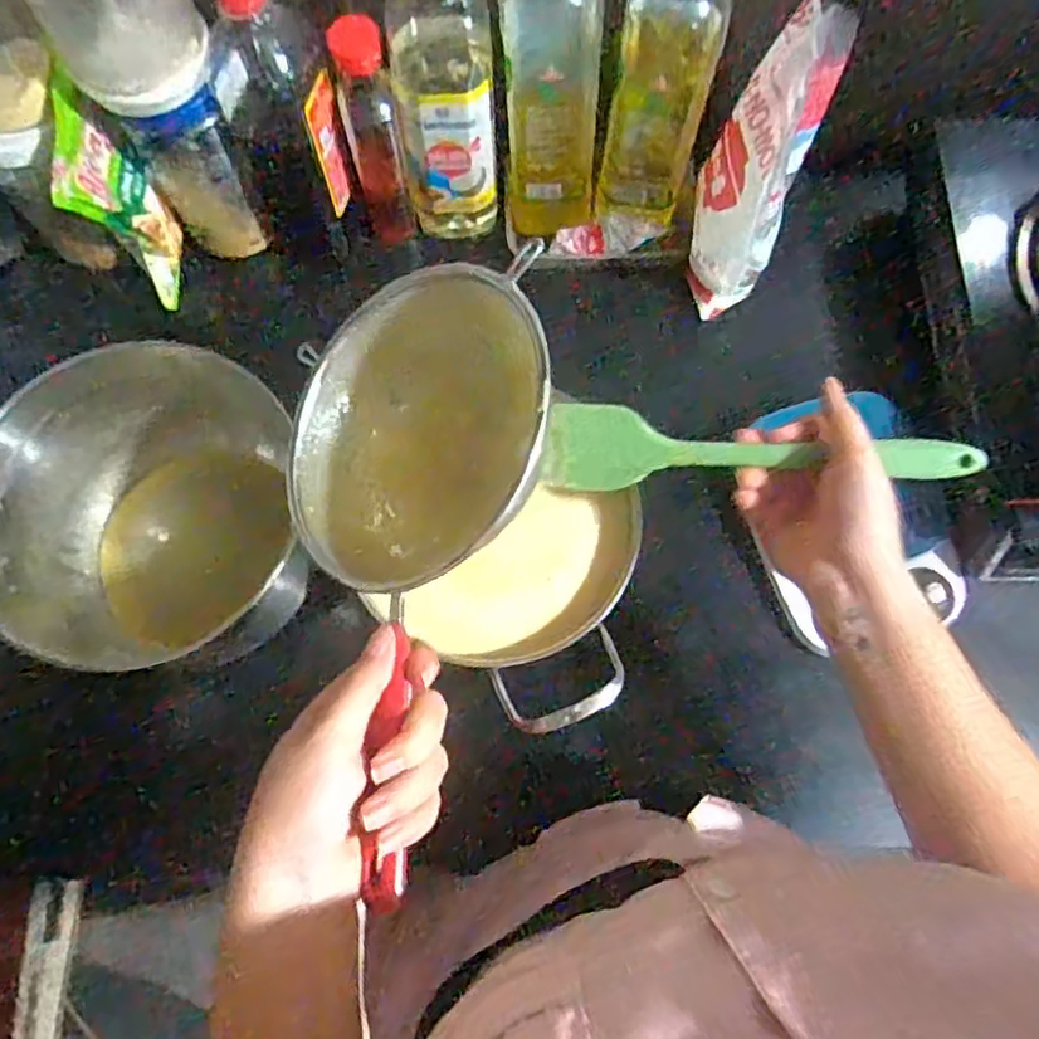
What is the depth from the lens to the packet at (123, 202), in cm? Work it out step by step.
Edges: (54, 64), (175, 310)
Real size across the view ≈ 21.9 cm
Apparent size = √((175 − 54)² + (310 − 64)²) = 274 px
Focal length ≈ 760 px
Depth = focal length × real size / apparent size = 760 × 21.9 / 274 = 60.7 cm
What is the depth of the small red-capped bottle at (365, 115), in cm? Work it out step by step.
Edges: (349, 13), (394, 245)
Real size across the view ≈ 18.9 cm
Apparent size = √((394 − 349)² + (245 − 13)²) = 236 px
Depth = focal length × real size / apparent size = 760 × 18.9 / 236 = 60.9 cm
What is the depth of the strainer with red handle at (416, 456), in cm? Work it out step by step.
Edges: (399, 278), (399, 621)
Real size across the view ≈ 18.0 cm
Apparent size = 621 − 278 = 343 px
Depth = focal length × real size / apparent size = 760 × 18.0 / 343 = 39.9 cm
